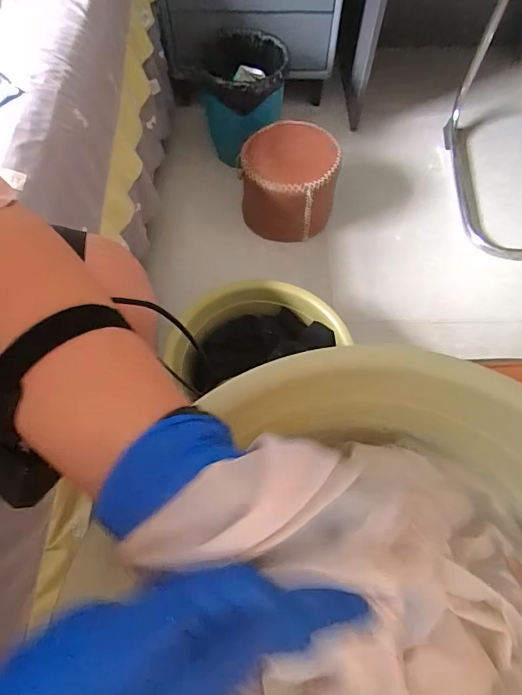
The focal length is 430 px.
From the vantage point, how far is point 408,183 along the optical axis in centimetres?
121.2

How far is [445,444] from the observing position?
1.235 feet

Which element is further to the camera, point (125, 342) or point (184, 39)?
point (184, 39)

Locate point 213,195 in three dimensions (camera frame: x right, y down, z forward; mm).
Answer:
(-126, -406, 1143)

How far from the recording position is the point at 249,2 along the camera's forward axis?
1004 mm

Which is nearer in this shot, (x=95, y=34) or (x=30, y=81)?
(x=30, y=81)

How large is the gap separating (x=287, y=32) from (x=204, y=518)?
126.3 cm

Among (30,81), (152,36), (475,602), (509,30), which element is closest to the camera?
(475,602)

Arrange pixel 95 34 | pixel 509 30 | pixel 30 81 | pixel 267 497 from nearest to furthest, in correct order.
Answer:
pixel 267 497
pixel 30 81
pixel 95 34
pixel 509 30

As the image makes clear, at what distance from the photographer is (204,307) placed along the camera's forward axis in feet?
2.977

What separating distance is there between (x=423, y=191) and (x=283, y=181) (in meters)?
0.469

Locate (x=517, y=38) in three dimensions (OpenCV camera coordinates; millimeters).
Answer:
(730, -880, 1220)

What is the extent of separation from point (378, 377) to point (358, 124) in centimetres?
126.7

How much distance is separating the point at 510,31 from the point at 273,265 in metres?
0.937

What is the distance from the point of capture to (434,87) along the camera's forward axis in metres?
1.406

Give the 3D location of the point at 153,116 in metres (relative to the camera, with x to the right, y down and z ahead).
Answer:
(-0.256, -0.549, 1.019)

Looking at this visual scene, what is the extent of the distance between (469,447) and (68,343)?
327 mm

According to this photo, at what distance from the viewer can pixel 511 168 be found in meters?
1.196

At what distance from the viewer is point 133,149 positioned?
910 mm

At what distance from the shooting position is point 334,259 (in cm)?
113.0

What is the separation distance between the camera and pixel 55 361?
9.53 inches

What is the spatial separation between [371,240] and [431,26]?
715 mm

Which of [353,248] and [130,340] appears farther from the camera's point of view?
[353,248]
